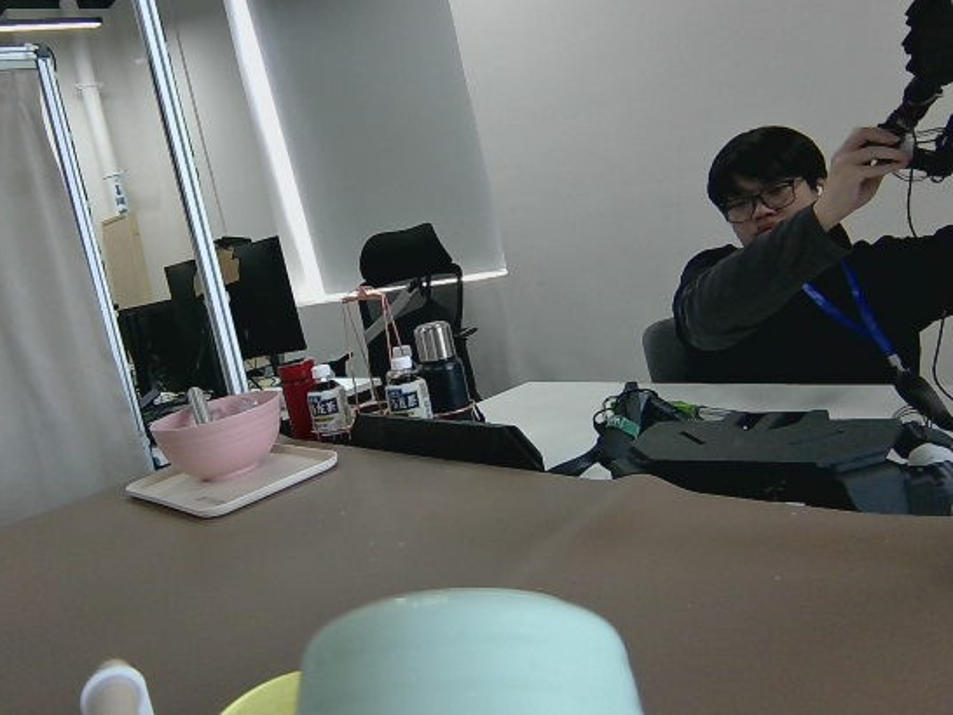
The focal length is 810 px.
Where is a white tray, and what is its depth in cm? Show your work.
Location: (287, 466)
Edge pixels: (150, 501), (336, 461)
Apparent size = √((336 - 150)² + (501 - 461)²) = 190 px
True size ≈ 26.7 cm
Distance from the camera = focal length × true size / apparent size = 810 × 26.7 / 190 = 113.8 cm
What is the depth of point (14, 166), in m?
1.794
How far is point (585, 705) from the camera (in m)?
0.114
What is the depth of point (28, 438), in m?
1.749
